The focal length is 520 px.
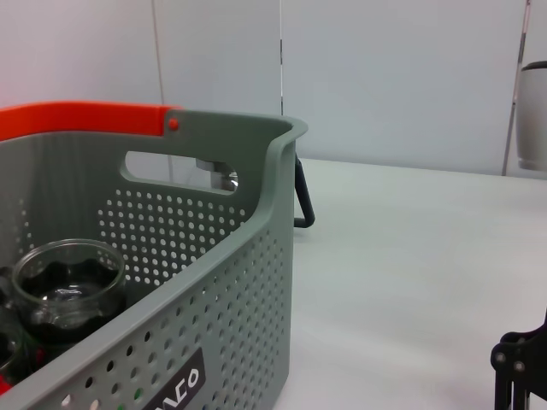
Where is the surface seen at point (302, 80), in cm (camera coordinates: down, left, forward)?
(-22.7, -6.1, 93.0)

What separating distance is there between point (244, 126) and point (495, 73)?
1.934 feet

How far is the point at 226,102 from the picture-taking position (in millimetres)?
865

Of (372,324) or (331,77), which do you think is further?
(331,77)

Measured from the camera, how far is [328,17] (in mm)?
876

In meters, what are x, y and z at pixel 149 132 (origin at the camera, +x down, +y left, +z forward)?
(-0.060, 0.095, 0.417)

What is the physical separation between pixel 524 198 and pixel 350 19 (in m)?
0.393

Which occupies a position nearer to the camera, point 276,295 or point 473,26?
point 276,295

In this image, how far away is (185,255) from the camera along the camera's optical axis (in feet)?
1.439

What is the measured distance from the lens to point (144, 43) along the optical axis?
56.9 cm

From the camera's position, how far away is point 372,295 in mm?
503

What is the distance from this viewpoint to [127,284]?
0.472 meters

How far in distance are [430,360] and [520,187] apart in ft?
1.566

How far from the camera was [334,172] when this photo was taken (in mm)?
883

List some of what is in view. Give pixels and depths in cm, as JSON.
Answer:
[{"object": "bin", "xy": [248, 290], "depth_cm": 29.1}]

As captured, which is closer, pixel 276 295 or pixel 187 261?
pixel 276 295

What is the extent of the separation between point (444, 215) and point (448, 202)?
5.2 cm

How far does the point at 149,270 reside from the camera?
459 millimetres
